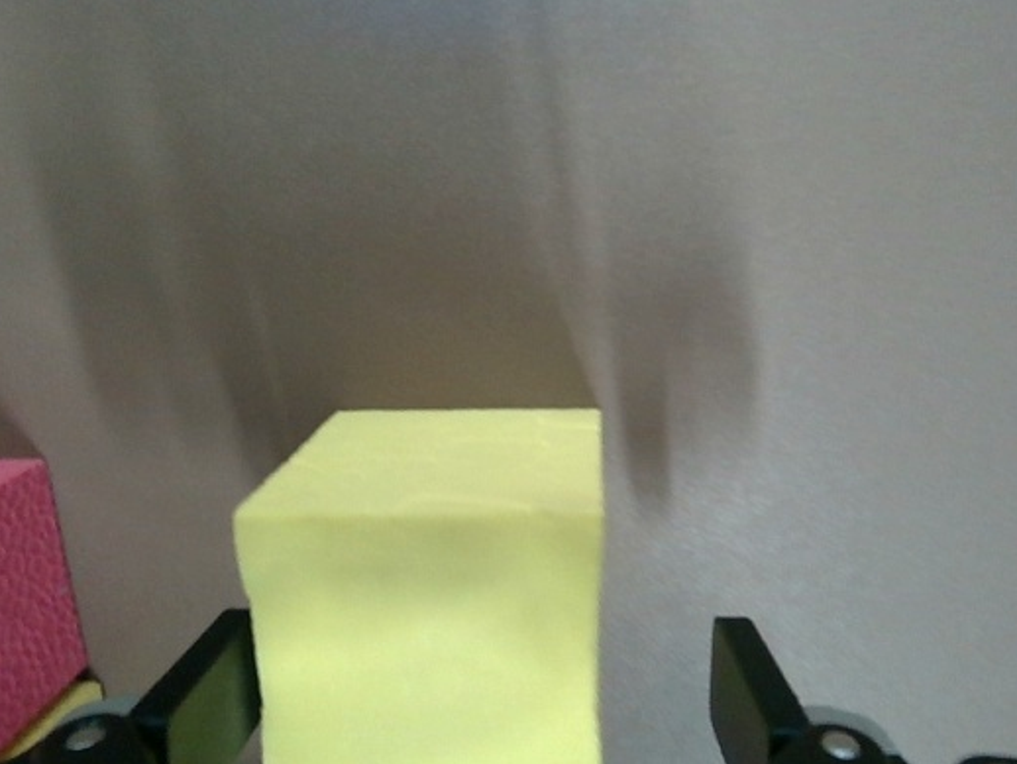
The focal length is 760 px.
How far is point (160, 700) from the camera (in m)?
0.116
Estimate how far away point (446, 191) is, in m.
0.172
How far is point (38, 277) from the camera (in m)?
0.181
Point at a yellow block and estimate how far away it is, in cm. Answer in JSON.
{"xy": [421, 550], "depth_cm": 11.9}
